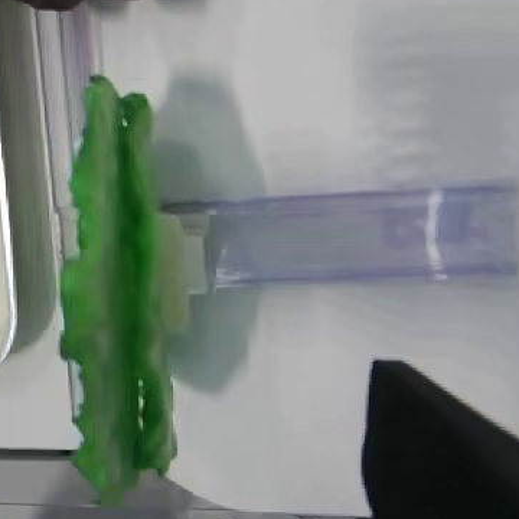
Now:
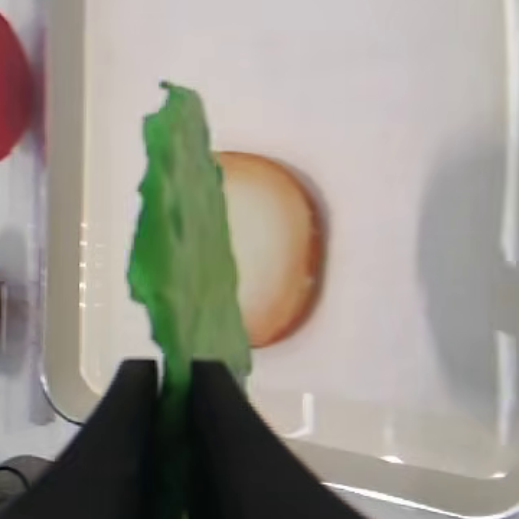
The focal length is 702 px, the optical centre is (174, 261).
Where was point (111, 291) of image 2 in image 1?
out of view
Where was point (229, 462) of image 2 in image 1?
on the gripper
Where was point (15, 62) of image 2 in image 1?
out of view
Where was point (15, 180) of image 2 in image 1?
out of view
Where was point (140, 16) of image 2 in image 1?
out of view
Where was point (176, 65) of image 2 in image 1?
out of view
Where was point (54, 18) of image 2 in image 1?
out of view
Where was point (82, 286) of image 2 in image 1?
out of view
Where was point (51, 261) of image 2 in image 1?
out of view
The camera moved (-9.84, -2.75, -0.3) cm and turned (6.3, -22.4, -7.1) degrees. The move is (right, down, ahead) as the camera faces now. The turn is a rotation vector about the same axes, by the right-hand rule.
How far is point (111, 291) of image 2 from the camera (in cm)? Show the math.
Same point in image 1: out of view, so can't triangulate
Depth ≈ 40.4 cm
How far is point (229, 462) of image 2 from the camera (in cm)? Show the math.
Same point in image 1: it moves with the camera, so can't triangulate
Depth ≈ 8.4 cm
